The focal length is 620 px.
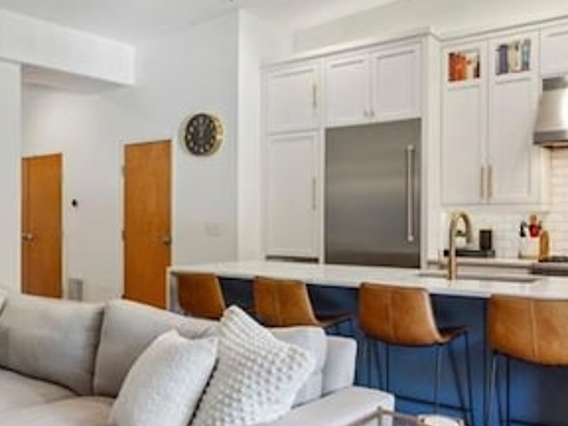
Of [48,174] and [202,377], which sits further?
[48,174]

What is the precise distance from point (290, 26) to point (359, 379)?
418 centimetres

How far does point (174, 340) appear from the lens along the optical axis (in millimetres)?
2156

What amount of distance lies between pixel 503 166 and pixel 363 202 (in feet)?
3.57

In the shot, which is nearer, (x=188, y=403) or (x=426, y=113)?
(x=188, y=403)

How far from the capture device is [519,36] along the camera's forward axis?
5303 millimetres

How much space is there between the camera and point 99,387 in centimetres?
254

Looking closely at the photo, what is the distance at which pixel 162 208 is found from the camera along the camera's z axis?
6.36 meters

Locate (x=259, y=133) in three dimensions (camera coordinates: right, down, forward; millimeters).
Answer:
(-273, -769, 6152)

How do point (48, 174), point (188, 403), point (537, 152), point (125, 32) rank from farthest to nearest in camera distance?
point (48, 174), point (125, 32), point (537, 152), point (188, 403)

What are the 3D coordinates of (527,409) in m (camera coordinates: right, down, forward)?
(1.13, 0.95, 3.24)

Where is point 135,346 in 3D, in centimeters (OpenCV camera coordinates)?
(-61, 55, 247)

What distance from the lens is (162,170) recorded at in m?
6.38

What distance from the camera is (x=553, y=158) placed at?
5458 mm

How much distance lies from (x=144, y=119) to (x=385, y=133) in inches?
99.8

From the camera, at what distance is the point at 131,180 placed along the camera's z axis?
664 centimetres

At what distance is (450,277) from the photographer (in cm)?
344

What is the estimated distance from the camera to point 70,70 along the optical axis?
19.7ft

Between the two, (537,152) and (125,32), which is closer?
(537,152)

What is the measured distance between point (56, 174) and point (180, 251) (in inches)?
88.8

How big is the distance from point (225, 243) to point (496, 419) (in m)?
3.18

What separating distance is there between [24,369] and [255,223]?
3514 millimetres

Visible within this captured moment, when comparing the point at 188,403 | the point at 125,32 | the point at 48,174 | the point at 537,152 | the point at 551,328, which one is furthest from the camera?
the point at 48,174
